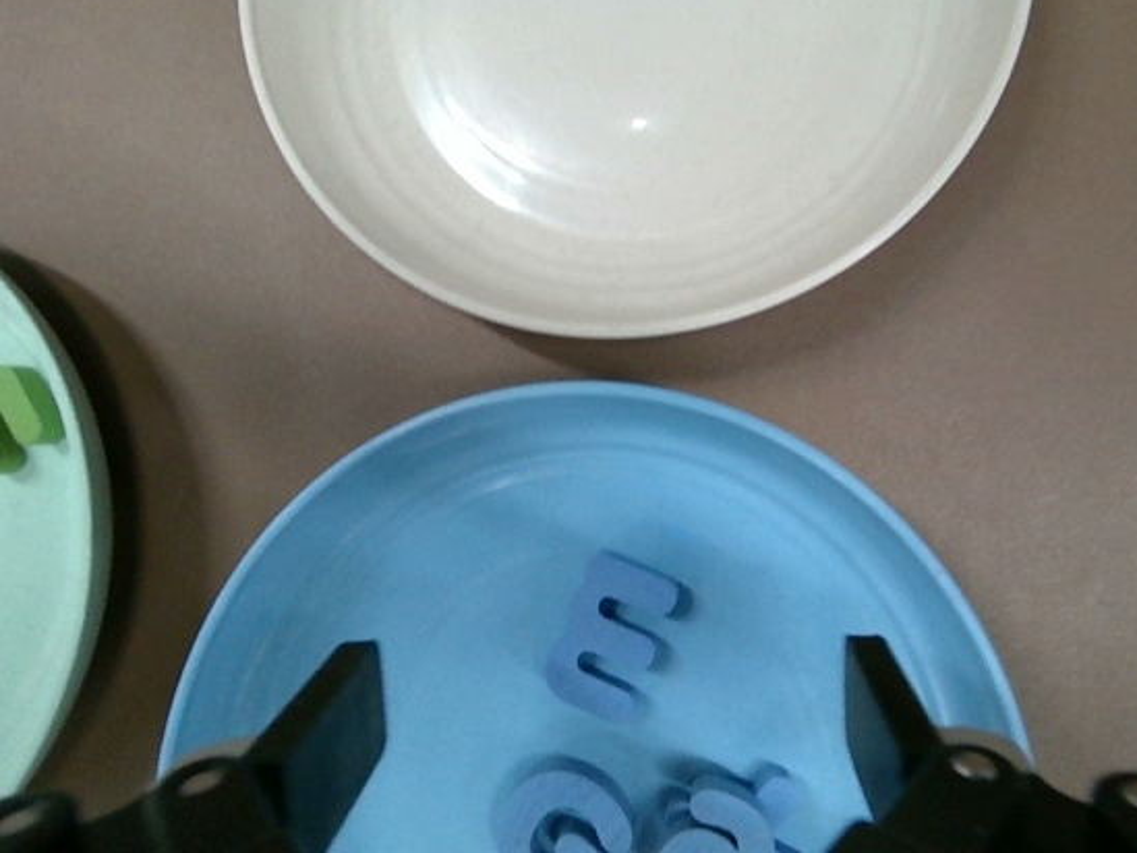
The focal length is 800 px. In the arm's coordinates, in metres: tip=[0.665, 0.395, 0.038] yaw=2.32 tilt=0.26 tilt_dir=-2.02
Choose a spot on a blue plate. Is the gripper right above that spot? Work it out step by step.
Blue plate: at (444, 543)
Going straight down, the gripper lands at: (634, 619)
Gap right in the image ≈ -0.048 m
Gap up in the image ≈ 0.019 m
Image right, in the arm's axes = (cos(yaw), sin(yaw)) = (cos(2.32), sin(2.32)) = (-0.681, 0.732)
Image up, in the arm's axes = (-sin(yaw), cos(yaw)) = (-0.732, -0.681)
Move = gap right * image right + gap up * image up = -0.048 * (-0.681, 0.732) + 0.019 * (-0.732, -0.681) = (0.019, -0.048) m
New position = tip + move = (0.665, 0.395) + (0.019, -0.048) = (0.684, 0.347) m
Length of the move = sqrt(0.019^2 + (-0.048)^2) = 0.052 m
Lined up (within 0.02 m)? 0.052 >= 0.02, so no
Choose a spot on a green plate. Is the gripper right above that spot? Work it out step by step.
Green plate: at (56, 499)
Going straight down, the gripper lands at: (634, 619)
Gap right in the image ≈ -0.152 m
Gap up in the image ≈ 0.031 m
Image right, in the arm's axes = (cos(yaw), sin(yaw)) = (cos(2.32), sin(2.32)) = (-0.681, 0.732)
Image up, in the arm's axes = (-sin(yaw), cos(yaw)) = (-0.732, -0.681)
Move = gap right * image right + gap up * image up = -0.152 * (-0.681, 0.732) + 0.031 * (-0.732, -0.681) = (0.081, -0.132) m
New position = tip + move = (0.665, 0.395) + (0.081, -0.132) = (0.746, 0.263) m
Length of the move = sqrt(0.081^2 + (-0.132)^2) = 0.155 m
Lined up (within 0.02 m)? 0.155 >= 0.02, so no
